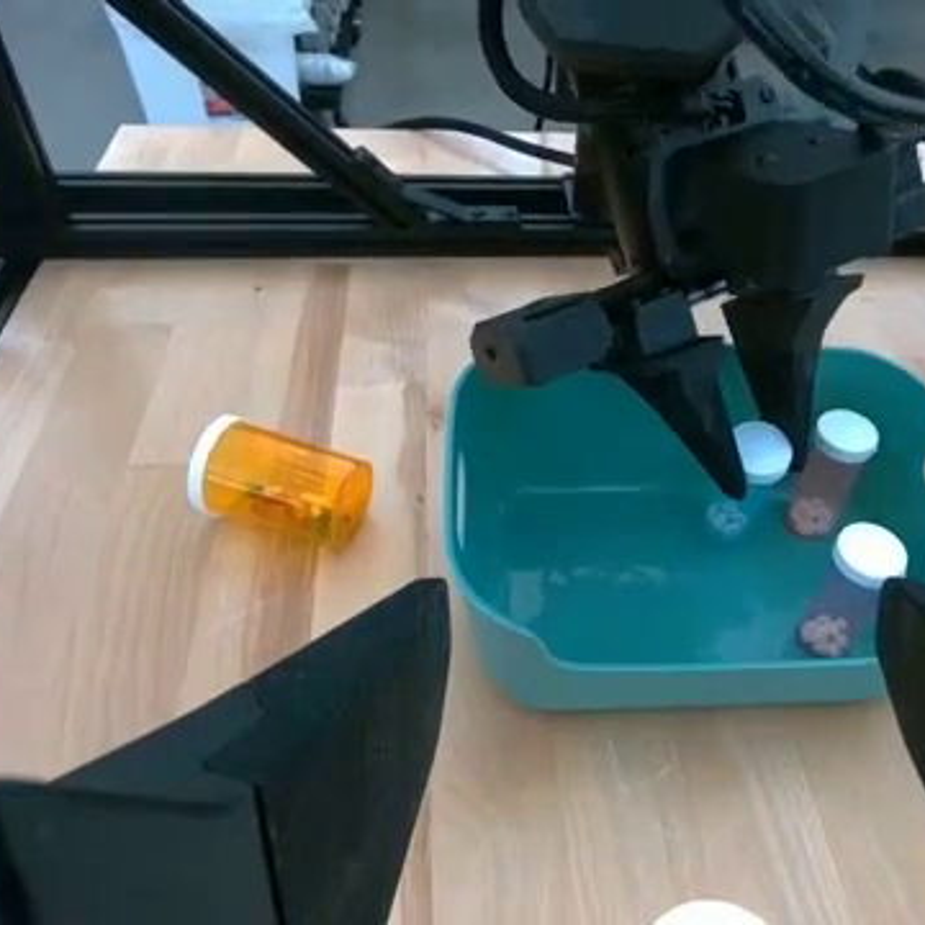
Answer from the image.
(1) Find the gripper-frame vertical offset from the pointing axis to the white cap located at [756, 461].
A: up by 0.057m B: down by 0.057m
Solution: B
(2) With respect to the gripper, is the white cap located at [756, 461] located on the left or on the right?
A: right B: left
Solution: A
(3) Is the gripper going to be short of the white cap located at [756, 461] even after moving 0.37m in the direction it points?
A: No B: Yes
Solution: A
